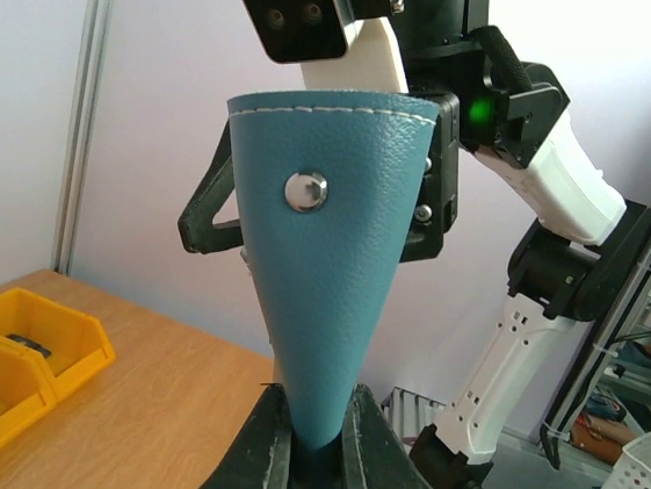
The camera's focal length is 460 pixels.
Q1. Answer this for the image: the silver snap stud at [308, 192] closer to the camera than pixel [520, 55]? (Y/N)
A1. Y.

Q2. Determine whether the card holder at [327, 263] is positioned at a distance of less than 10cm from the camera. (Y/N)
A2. Y.

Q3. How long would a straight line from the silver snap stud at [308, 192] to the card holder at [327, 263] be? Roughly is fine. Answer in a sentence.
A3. It's about 1cm.

